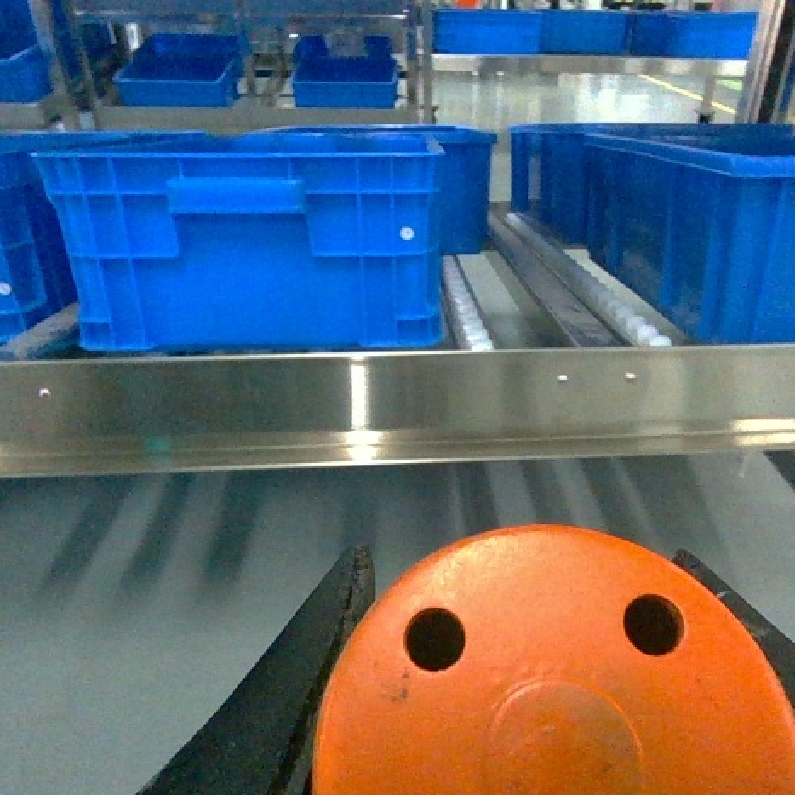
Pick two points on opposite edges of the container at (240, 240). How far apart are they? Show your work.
Real size ≈ 29.8 cm
Endpoints: (68, 242), (437, 238)
Size in pixels = √((437 - 68)² + (242 - 238)²) = 369 px
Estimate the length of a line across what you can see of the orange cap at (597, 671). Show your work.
Real size ≈ 4.4 cm
Endpoints: (334, 671), (772, 671)
Size in pixels = 772 - 334 = 438 px
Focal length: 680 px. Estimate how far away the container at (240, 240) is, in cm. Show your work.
Depth = focal length × real size / size in pixels = 680 × 29.8 / 369 = 54.9 cm
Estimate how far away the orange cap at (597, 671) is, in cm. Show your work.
Depth = focal length × real size / size in pixels = 680 × 4.4 / 438 = 6.8 cm
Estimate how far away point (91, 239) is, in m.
0.542
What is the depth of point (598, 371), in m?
0.565
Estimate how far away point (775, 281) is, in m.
0.572
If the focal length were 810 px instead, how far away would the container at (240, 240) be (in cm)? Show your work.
Depth = focal length × real size / size in pixels = 810 × 29.8 / 369 = 65.4 cm
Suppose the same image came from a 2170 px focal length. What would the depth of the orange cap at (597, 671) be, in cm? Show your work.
Depth = focal length × real size / size in pixels = 2170 × 4.4 / 438 = 21.8 cm
